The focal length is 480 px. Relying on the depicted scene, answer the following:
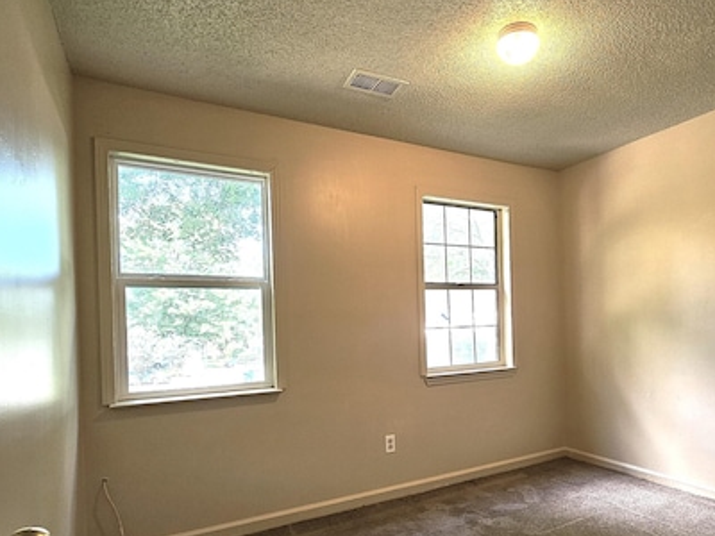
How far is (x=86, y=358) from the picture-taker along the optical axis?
2.65m

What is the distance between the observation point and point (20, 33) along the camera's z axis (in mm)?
1736

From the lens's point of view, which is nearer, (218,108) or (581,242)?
(218,108)

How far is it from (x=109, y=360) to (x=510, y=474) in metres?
2.81

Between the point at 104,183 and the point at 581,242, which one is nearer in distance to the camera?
the point at 104,183

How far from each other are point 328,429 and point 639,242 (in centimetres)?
261

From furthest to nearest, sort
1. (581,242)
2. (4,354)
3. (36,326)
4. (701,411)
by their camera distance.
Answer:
1. (581,242)
2. (701,411)
3. (36,326)
4. (4,354)

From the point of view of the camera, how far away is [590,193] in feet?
12.3

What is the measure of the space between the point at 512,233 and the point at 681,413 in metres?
1.85

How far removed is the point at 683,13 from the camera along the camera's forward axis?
198 centimetres

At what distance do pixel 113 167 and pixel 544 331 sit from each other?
10.6ft

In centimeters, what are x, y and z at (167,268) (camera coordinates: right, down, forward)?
(-103, 3, 290)

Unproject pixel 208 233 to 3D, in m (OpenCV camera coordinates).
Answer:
(-0.83, -0.18, 3.01)

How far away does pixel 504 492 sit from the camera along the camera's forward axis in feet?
10.1

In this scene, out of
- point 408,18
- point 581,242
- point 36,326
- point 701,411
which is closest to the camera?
point 36,326

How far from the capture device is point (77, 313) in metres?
2.62

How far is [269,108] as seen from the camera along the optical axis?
10.1 feet

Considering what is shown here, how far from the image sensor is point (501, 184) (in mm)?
3862

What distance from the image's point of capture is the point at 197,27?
2.35 m

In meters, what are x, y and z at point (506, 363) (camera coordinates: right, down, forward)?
(1.25, 0.80, 3.73)

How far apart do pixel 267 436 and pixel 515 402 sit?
6.47ft

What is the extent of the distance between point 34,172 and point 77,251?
3.11 ft

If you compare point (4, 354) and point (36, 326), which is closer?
point (4, 354)
